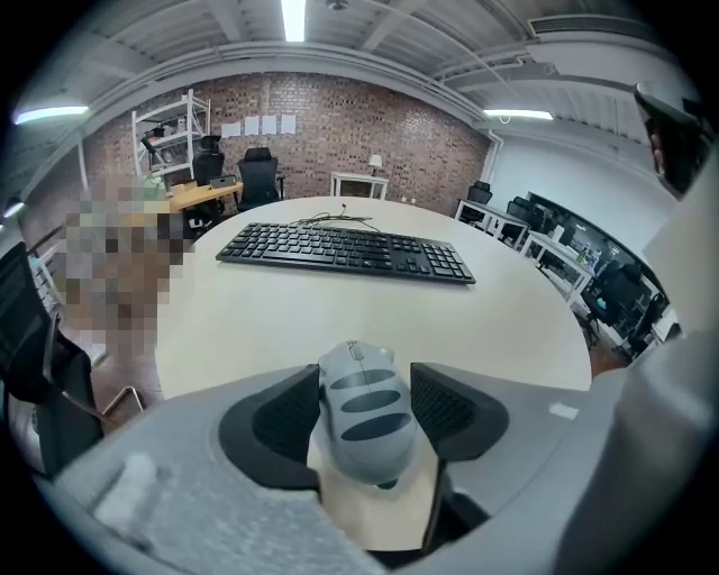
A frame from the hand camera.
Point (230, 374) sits 0.12m from the camera.
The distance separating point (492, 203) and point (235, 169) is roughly 5.21m.
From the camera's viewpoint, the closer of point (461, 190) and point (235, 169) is point (235, 169).
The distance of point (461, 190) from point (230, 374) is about 4.76m.
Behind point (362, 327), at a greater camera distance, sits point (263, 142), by 1.66m.
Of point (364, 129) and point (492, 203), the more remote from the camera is point (492, 203).
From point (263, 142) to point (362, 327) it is 3.09m.
